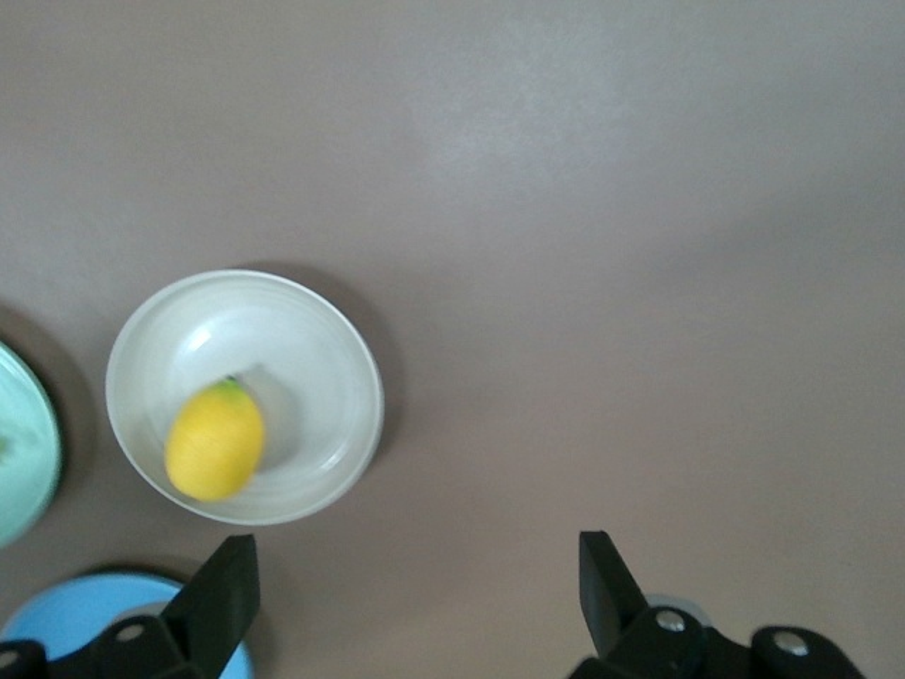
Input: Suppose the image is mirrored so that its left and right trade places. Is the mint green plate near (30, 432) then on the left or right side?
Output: right
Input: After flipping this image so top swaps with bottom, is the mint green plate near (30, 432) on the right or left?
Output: left
